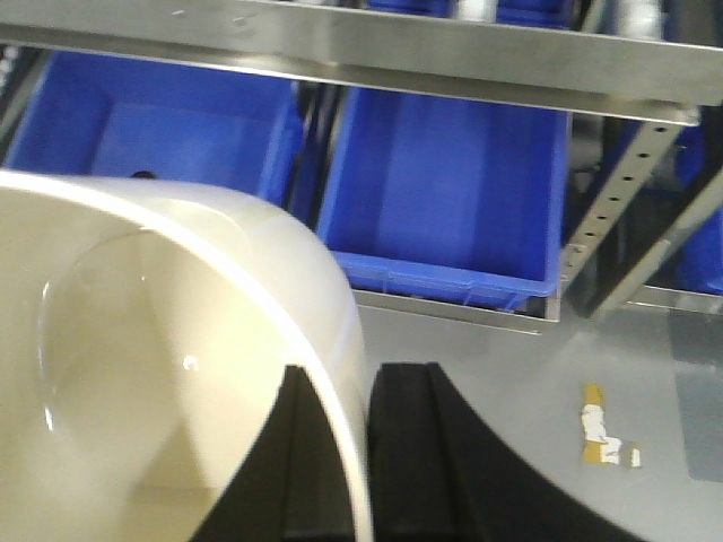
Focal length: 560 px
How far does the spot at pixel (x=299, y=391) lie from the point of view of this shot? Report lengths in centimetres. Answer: Approx. 9 centimeters
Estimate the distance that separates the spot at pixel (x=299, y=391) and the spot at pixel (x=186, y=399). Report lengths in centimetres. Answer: Approx. 9 centimeters
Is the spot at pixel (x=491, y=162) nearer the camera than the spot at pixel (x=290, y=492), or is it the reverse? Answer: The spot at pixel (x=290, y=492)
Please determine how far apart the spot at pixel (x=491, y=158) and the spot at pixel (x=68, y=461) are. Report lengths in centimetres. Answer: Approx. 101 centimeters
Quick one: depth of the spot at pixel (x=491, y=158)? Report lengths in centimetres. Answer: Approx. 108 centimeters
